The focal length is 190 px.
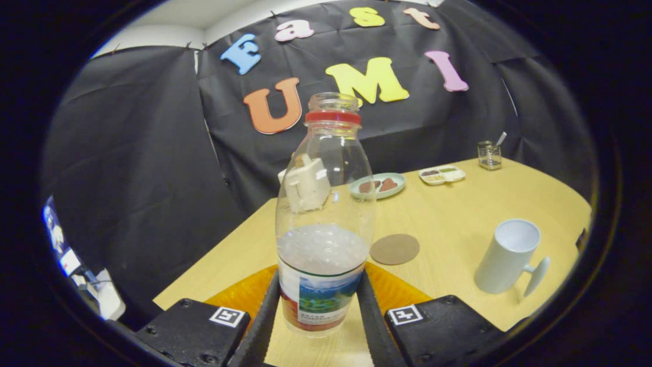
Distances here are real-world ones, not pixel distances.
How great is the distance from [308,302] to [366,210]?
2.91 inches

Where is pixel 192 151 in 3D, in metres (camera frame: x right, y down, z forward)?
(-0.644, -0.186, 0.748)

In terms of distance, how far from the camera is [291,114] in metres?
0.780

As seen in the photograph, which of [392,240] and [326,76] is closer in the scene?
[392,240]

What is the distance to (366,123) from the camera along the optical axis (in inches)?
29.68

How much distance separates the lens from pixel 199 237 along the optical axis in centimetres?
70.6

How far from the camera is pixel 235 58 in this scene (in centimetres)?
76.1

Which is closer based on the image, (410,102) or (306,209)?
(306,209)

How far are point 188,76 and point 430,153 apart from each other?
1401 millimetres

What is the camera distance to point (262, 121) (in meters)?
0.802

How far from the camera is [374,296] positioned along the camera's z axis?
3.37 inches

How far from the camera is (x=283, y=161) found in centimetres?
82.1

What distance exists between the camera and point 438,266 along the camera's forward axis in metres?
0.219

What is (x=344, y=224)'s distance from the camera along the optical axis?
92 millimetres

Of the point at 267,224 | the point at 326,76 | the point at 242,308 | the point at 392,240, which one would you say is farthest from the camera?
the point at 326,76

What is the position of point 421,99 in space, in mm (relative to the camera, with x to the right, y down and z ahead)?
(423, -432, 687)

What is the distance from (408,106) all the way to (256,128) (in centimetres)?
69.4

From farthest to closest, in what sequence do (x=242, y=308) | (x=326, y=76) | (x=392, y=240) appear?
(x=326, y=76) > (x=392, y=240) > (x=242, y=308)

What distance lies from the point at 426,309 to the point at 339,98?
0.423ft

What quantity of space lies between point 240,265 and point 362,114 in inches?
29.61

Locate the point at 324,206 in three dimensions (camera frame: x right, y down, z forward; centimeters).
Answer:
(-0.1, 1.3, 9.0)

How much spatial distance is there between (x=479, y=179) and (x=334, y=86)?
705mm

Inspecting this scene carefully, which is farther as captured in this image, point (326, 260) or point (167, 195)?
point (167, 195)
